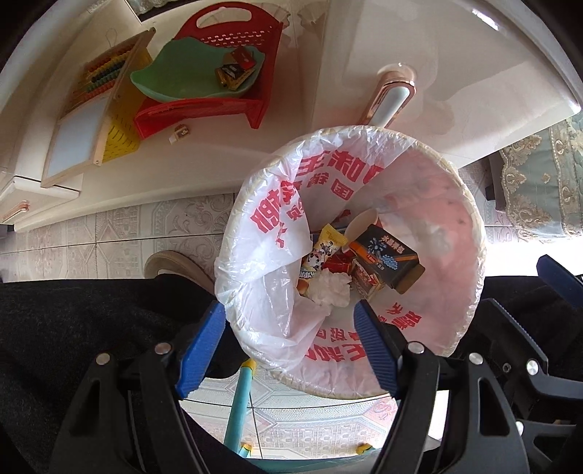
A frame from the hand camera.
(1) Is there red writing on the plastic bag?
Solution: Yes, the white bag has red writing on it.
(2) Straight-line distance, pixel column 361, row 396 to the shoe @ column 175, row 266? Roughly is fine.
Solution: I'd say 14 in.
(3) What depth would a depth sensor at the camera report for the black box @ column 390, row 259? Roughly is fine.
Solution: Close to 10 in.
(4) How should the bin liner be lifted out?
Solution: Gather its rim and lift gently
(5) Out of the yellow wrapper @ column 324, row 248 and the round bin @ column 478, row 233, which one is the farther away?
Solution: My answer is the yellow wrapper.
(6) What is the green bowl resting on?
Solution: A red plastic holder
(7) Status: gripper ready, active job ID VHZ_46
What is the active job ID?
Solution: VHZ_46
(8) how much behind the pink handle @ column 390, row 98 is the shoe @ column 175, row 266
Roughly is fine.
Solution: Estimated 10 in.
